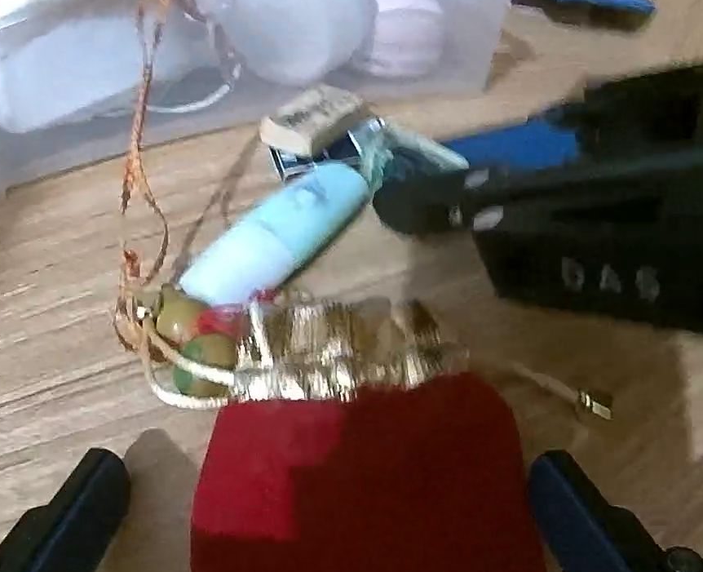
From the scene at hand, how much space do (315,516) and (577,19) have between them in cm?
42.9

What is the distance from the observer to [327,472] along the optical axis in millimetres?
102

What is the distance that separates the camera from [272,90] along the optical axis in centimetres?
19.8

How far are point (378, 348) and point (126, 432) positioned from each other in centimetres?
7.0

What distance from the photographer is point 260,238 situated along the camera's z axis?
146 millimetres

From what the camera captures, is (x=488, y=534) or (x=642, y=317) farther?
(x=488, y=534)

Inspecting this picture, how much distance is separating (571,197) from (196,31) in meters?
0.145

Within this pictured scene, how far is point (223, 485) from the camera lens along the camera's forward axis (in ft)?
0.324

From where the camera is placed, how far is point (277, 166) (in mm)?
181

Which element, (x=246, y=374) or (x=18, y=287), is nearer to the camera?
(x=246, y=374)

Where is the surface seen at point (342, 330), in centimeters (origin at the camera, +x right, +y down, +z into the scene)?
(-0.2, 1.0, 11.5)

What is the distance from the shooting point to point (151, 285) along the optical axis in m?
0.150

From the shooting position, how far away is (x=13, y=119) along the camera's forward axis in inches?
5.96

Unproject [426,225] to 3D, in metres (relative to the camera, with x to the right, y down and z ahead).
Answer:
(0.022, -0.018, 0.146)

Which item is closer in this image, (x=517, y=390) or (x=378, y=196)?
(x=517, y=390)

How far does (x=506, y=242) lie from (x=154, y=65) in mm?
147

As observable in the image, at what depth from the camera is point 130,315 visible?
12.7 centimetres

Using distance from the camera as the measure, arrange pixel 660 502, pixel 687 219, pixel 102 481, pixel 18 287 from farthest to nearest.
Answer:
pixel 18 287 → pixel 660 502 → pixel 102 481 → pixel 687 219

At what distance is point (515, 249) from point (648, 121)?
3.34 inches

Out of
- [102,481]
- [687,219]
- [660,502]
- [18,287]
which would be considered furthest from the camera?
[18,287]

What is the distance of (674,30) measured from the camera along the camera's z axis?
32.2 cm

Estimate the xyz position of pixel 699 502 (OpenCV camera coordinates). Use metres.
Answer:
(0.105, 0.062, 0.113)

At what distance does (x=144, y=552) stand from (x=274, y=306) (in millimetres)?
68
